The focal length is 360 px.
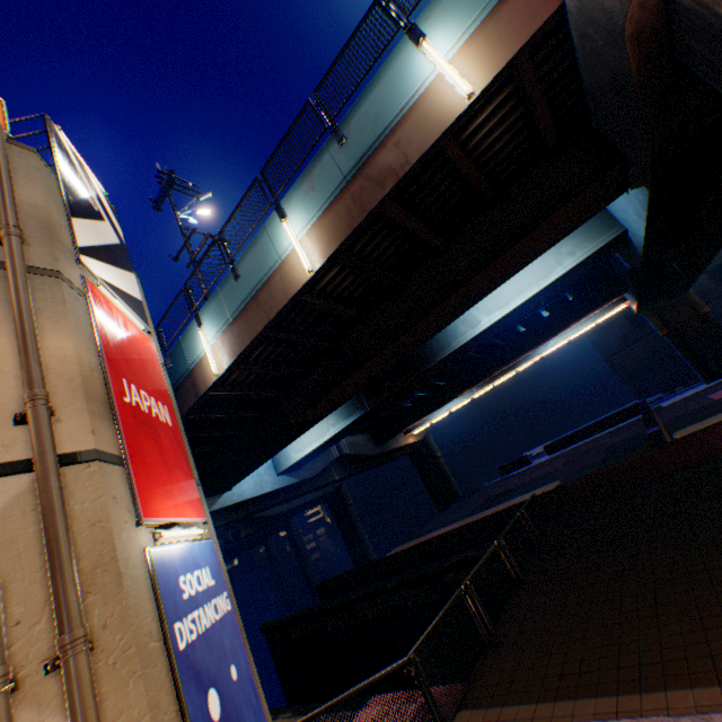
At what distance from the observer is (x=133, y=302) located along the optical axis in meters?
8.30

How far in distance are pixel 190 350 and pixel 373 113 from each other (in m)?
9.51

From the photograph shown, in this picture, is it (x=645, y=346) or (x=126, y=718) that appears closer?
(x=126, y=718)

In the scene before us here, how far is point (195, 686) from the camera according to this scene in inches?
175

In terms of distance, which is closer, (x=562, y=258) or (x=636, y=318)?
(x=562, y=258)

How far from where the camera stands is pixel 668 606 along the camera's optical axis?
5.93 meters

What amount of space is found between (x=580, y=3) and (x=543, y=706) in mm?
10612

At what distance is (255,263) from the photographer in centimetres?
1076

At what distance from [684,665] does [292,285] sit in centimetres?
997

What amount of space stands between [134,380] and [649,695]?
29.0 feet

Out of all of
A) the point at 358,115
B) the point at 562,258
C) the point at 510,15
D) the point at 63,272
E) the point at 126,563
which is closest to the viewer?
the point at 126,563

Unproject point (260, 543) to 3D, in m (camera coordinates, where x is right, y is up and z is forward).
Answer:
(-21.80, -39.33, 77.94)

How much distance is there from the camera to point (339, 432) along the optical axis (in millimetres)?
20656

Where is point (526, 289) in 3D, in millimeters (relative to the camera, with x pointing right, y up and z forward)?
(6678, 2894, 14586)

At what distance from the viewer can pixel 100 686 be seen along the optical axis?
348cm

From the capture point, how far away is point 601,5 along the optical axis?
530cm

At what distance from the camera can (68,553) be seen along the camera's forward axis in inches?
141

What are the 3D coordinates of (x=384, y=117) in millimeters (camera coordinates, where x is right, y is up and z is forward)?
(519, 5456, 8102)

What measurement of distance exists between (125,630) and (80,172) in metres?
9.54

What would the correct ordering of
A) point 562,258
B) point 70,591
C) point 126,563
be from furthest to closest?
point 562,258, point 126,563, point 70,591

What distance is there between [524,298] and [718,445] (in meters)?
7.57

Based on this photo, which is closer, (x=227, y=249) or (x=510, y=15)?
(x=510, y=15)

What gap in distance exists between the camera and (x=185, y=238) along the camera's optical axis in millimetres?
14430
